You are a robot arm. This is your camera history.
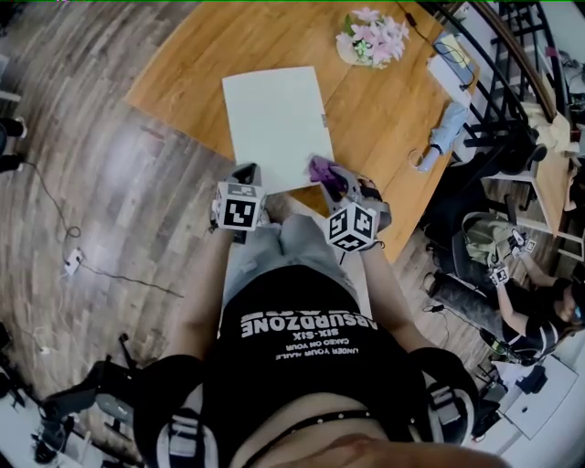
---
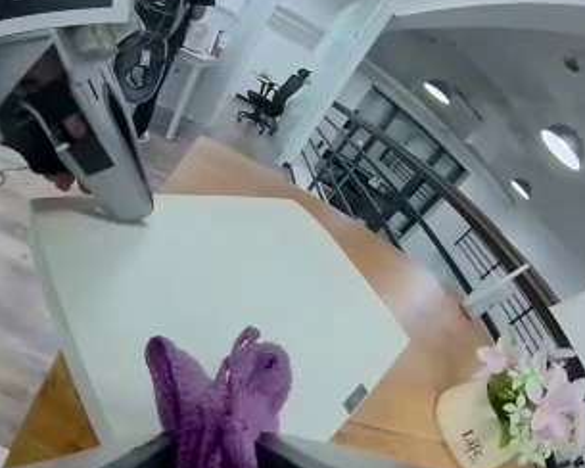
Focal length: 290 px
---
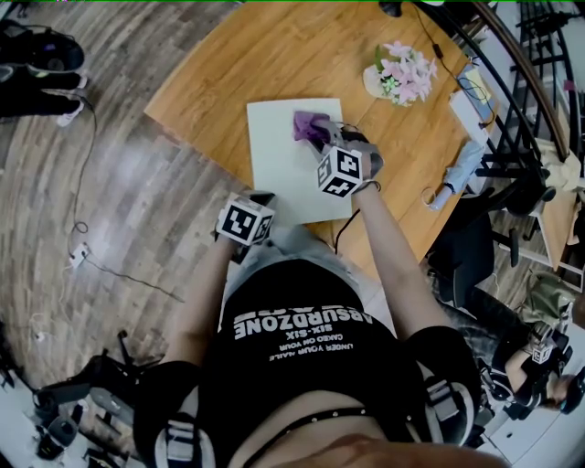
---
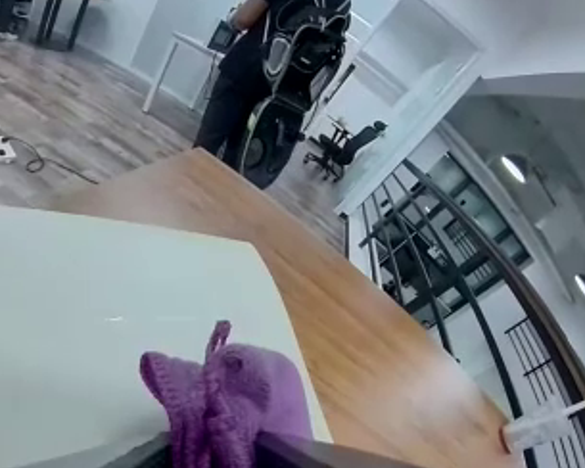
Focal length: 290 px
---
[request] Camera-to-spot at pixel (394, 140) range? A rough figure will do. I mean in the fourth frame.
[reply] 3610 mm
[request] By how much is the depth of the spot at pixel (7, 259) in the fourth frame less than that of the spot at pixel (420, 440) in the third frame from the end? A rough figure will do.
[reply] 201 mm
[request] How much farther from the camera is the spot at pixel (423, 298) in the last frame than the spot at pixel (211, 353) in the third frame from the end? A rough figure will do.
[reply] 1404 mm
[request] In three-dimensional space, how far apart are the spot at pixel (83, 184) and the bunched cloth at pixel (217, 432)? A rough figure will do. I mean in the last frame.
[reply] 1650 mm
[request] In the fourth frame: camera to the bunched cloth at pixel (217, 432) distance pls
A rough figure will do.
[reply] 83 mm
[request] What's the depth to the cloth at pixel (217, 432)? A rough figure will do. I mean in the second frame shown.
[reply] 82 mm
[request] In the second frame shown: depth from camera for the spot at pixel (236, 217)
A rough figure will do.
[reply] 295 mm
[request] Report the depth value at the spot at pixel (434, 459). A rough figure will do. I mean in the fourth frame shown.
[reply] 294 mm
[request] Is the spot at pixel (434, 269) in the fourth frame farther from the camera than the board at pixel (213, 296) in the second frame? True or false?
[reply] true
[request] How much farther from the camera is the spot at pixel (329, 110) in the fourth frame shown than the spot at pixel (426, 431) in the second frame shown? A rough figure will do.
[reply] 4138 mm
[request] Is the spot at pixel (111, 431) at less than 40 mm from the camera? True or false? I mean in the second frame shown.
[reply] false
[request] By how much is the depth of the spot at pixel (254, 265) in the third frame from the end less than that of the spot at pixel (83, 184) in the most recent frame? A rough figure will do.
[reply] 1048 mm
